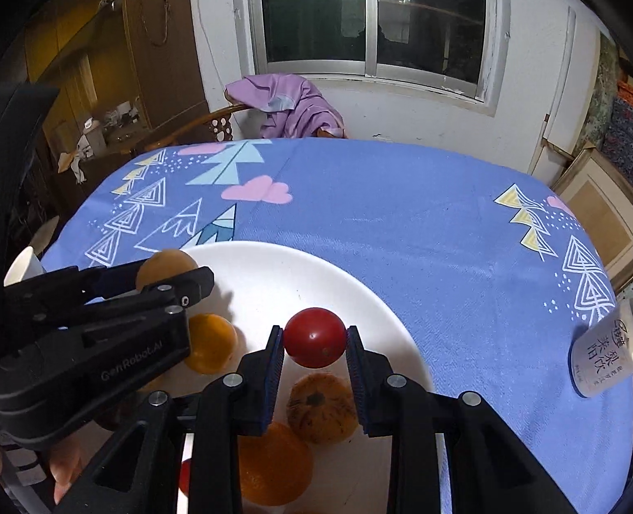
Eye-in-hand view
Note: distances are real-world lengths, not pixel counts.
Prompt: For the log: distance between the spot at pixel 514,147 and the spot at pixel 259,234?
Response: 50 inches.

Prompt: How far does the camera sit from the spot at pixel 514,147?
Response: 33 inches.

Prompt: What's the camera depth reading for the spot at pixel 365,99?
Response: 37 inches.

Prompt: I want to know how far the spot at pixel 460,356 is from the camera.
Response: 6 inches.

